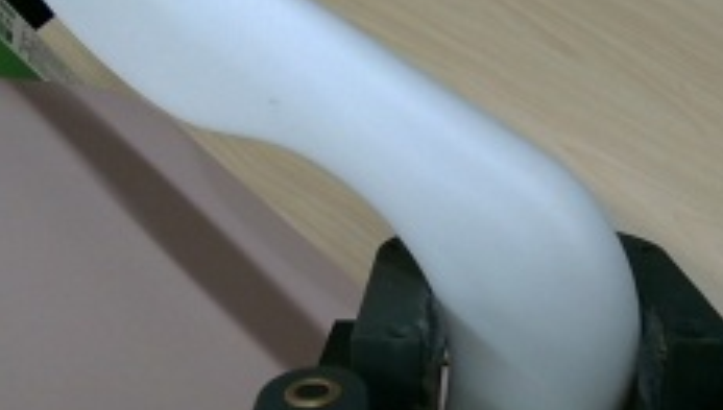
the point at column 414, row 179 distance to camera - 8.3 cm
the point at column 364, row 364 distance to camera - 7.7 cm
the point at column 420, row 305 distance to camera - 8.4 cm
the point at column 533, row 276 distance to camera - 7.8 cm
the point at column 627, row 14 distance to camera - 40.8 cm
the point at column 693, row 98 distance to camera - 36.7 cm
